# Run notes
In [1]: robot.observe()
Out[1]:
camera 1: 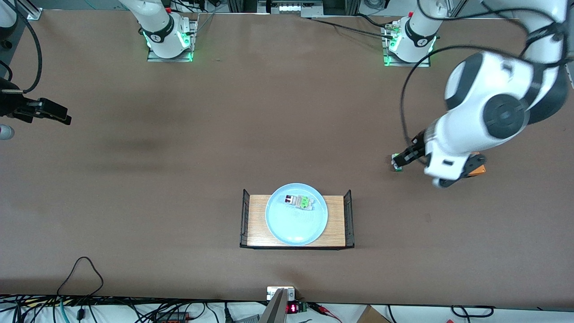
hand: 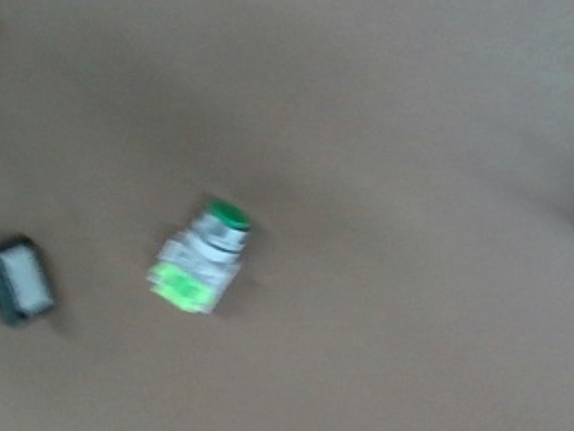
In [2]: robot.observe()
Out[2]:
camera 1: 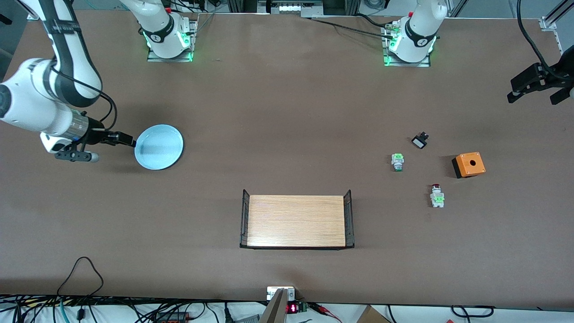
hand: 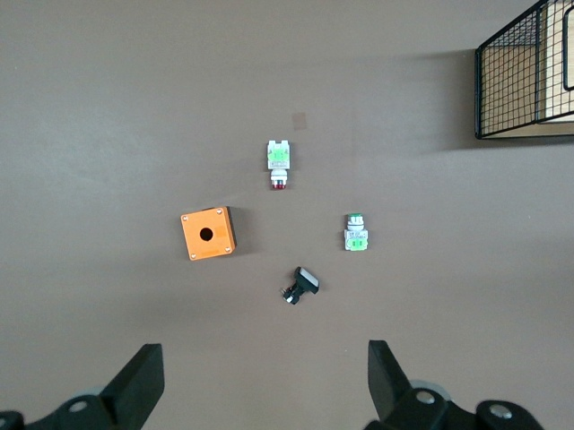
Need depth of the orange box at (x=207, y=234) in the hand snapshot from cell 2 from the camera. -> approximately 58 cm
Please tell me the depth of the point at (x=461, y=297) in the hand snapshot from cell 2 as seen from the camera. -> approximately 65 cm
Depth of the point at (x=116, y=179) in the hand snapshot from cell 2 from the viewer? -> approximately 62 cm
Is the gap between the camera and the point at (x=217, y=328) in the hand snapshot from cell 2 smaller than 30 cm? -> no
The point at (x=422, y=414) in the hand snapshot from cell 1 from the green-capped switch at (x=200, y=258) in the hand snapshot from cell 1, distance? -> approximately 17 cm
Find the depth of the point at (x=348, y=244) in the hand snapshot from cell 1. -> approximately 43 cm
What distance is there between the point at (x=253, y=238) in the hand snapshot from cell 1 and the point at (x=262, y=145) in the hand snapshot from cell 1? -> approximately 6 cm
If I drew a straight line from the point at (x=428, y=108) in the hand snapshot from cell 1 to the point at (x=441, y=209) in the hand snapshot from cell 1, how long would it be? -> approximately 6 cm
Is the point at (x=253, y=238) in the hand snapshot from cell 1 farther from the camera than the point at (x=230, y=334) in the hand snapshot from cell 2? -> no
